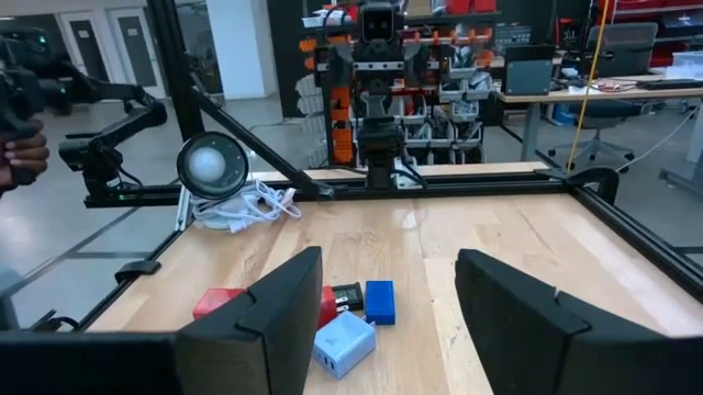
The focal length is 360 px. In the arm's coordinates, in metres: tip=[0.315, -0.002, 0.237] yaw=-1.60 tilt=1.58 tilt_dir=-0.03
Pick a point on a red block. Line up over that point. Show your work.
Red block: at (218, 295)
Where the gripper would land: below the picture
Gap right in the picture ≈ -0.189 m
Gap up in the picture ≈ 0.266 m
Picture right, in the arm's axes = (cos(yaw), sin(yaw)) = (cos(-1.60), sin(-1.60)) = (-0.029, -1.000)
Picture up, in the arm's axes = (-sin(yaw), cos(yaw)) = (1.000, -0.029)
Move = gap right · picture right + gap up · picture up = -0.189 · (-0.029, -1.000) + 0.266 · (1.000, -0.029) = (0.271, 0.181) m
Target = tip + move = (0.315, -0.002) + (0.271, 0.181) = (0.586, 0.179) m
Distance to move = √(0.271² + 0.181²) = 0.326 m
Lined up before moving (within 0.02 m)? 0.326 ≥ 0.02, so no
